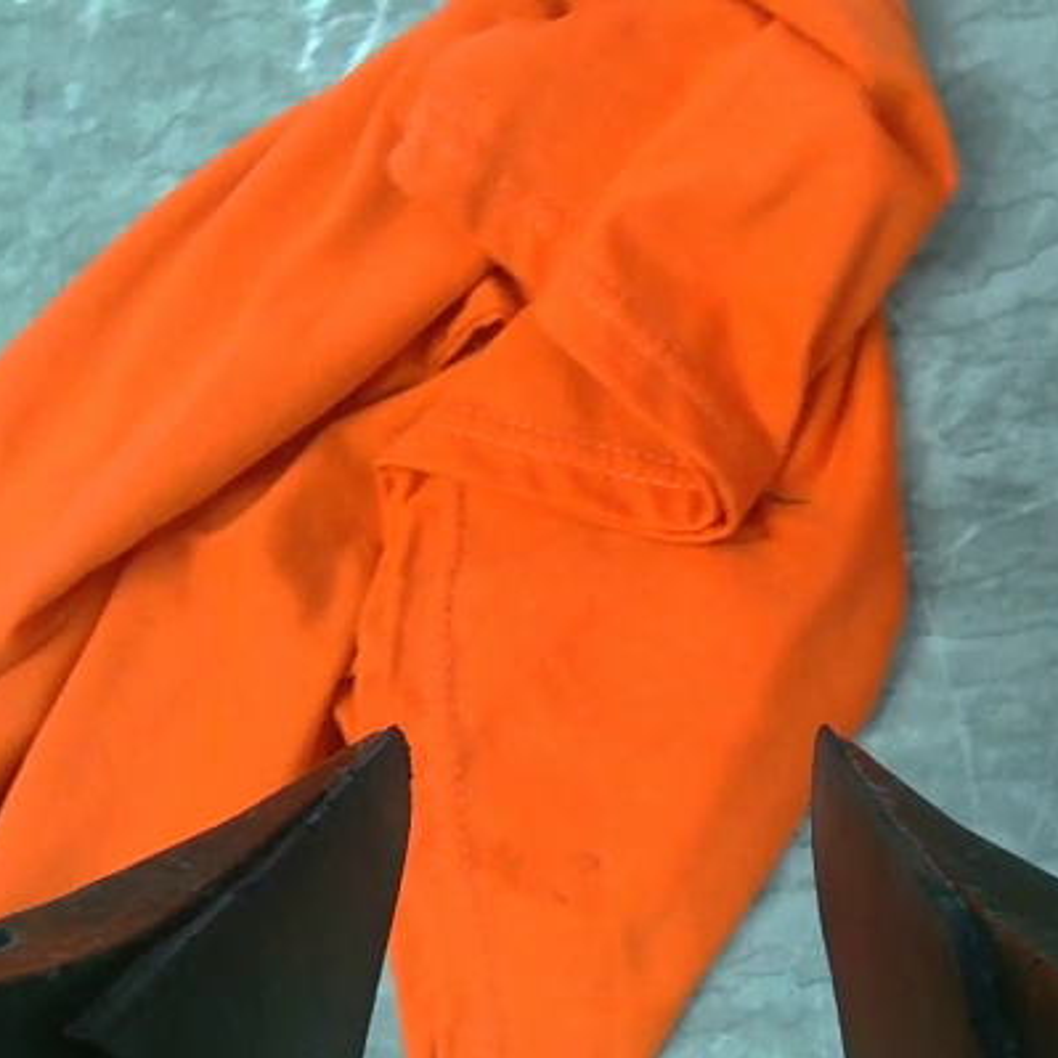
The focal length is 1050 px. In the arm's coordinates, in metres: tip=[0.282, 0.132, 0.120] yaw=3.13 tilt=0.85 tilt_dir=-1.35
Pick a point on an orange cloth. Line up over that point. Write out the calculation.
Orange cloth: at (465, 422)
Spot straight below the gripper: (730, 691)
Error right in the picture ≈ -0.065 m
Error up in the picture ≈ 0.064 m
Picture right, in the arm's axes = (cos(yaw), sin(yaw)) = (cos(3.13), sin(3.13)) = (-1.000, 0.012)
Picture up, in the arm's axes = (-sin(yaw), cos(yaw)) = (-0.012, -1.000)
Move = error right × picture right + error up × picture up = -0.065 × (-1.000, 0.012) + 0.064 × (-0.012, -1.000) = (0.064, -0.065) m
Goal = tip + move = (0.282, 0.132) + (0.064, -0.065) = (0.346, 0.067) m
Length of the move = √(0.064² + (-0.065)²) = 0.091 m
Lined up before moving (within 0.02 m)? 0.091 ≥ 0.02, so no
